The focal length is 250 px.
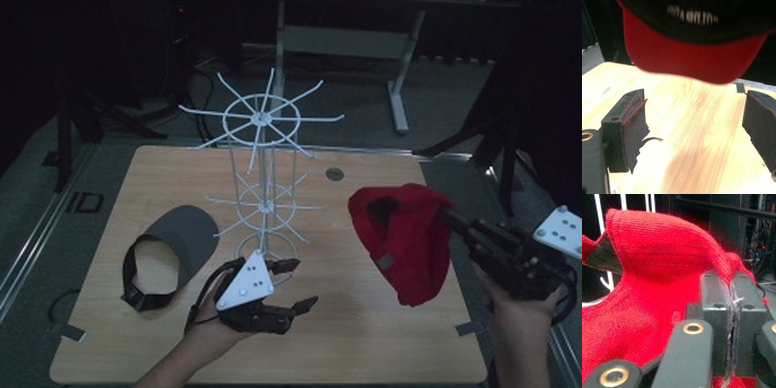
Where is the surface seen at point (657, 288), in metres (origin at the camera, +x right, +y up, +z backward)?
(-0.014, 0.002, -0.164)

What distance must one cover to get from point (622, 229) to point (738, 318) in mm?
82

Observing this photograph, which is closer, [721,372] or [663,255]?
[721,372]

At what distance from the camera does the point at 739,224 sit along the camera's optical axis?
1585 mm

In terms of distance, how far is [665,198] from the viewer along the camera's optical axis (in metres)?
1.570

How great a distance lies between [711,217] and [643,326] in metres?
1.619

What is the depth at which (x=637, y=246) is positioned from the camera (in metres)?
0.135

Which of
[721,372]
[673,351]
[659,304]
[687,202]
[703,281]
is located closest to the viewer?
[673,351]

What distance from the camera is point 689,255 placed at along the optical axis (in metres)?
0.136

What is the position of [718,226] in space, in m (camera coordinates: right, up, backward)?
(0.273, 0.453, -1.676)

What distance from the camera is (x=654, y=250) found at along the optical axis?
13.6 centimetres

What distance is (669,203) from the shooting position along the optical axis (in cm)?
157.2

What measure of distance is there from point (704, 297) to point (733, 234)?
1637 mm

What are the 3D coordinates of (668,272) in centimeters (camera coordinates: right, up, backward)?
(-0.6, 1.2, -15.2)

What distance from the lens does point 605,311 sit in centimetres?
16.8

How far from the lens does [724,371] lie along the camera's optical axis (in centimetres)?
8.7

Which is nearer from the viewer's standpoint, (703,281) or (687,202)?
(703,281)

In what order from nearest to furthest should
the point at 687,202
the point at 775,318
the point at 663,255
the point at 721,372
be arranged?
the point at 721,372
the point at 663,255
the point at 687,202
the point at 775,318

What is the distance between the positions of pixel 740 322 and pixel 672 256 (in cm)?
7.0

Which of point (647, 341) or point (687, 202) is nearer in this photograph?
point (647, 341)

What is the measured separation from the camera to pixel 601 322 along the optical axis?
0.544 feet

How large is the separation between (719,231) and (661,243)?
64.42 inches
